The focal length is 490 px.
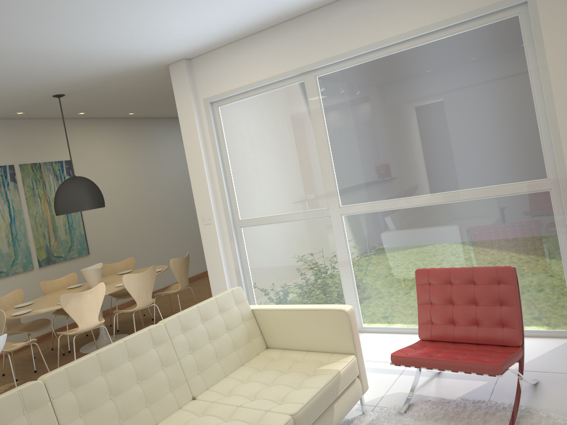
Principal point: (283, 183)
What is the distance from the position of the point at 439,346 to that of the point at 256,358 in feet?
4.13

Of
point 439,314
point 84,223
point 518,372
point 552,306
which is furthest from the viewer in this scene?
point 84,223

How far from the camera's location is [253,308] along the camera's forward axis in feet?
12.0

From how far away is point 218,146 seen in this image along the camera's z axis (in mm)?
5584

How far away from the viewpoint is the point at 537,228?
12.9 feet

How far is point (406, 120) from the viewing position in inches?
173

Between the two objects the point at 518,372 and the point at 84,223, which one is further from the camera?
the point at 84,223

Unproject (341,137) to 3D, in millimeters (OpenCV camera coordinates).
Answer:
(564, -449, 4774)

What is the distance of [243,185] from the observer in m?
5.50

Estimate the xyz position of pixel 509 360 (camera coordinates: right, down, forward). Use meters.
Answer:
(1.33, 1.05, 2.90)

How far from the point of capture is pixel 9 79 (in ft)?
16.9

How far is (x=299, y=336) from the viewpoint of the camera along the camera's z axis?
345 centimetres

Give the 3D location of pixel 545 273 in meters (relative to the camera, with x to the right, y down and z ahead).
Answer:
(2.10, 0.72, 3.93)

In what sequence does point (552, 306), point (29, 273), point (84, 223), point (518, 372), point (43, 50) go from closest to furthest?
point (518, 372) → point (552, 306) → point (43, 50) → point (29, 273) → point (84, 223)

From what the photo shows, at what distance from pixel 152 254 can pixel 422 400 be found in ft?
20.8

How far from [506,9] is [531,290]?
2.27 meters

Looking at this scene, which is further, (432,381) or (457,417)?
(432,381)

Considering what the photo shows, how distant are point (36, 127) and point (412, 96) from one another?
18.5 feet

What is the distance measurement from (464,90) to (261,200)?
7.81ft

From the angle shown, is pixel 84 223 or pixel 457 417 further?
pixel 84 223

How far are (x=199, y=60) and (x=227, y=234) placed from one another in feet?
6.58

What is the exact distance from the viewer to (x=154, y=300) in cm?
595

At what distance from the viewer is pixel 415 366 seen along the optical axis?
3083 millimetres
